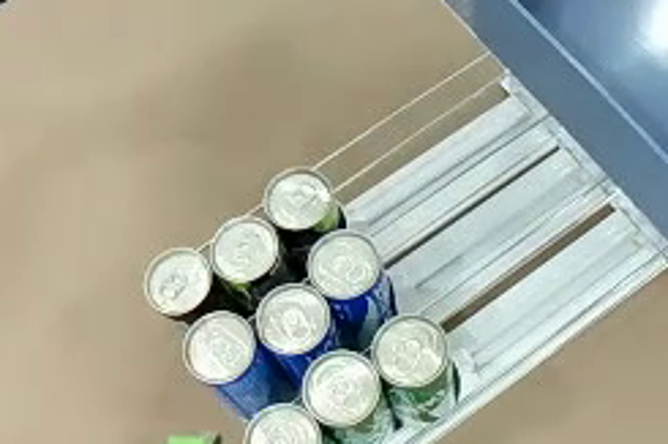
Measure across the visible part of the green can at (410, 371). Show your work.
Actual size ≈ 4.7 cm
Opposite edges: (382, 383), (447, 356)
Size in pixels = √((447 − 382)² + (383 − 356)²) = 70 px
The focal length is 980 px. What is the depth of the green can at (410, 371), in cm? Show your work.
Distance = focal length × actual size ÷ size in pixels = 980 × 4.7 ÷ 70 = 65.8 cm
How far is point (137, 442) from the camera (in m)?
0.763
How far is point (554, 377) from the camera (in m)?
0.776
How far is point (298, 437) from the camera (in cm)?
62.1
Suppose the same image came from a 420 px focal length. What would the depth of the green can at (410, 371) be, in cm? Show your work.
Distance = focal length × actual size ÷ size in pixels = 420 × 4.7 ÷ 70 = 28.2 cm
